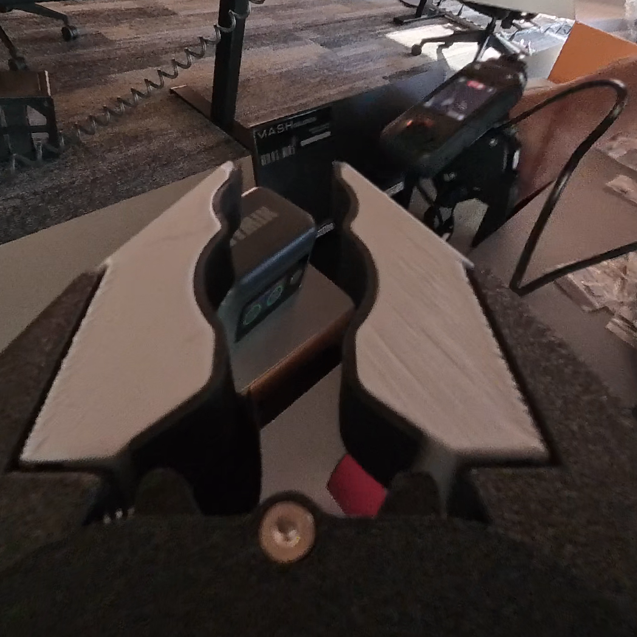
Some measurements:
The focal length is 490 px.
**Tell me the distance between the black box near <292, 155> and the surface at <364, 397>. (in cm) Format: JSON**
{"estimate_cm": 28.4}

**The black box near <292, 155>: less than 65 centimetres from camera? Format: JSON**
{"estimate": true}

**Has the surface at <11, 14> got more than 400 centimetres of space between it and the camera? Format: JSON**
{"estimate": false}

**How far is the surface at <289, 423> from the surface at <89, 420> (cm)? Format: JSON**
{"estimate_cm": 18.2}

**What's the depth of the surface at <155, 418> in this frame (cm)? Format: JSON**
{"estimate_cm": 7.0}

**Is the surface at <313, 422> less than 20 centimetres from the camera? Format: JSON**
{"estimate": false}

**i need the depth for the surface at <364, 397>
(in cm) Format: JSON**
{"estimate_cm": 7.5}

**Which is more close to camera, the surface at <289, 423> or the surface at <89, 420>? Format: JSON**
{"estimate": "surface at <89, 420>"}

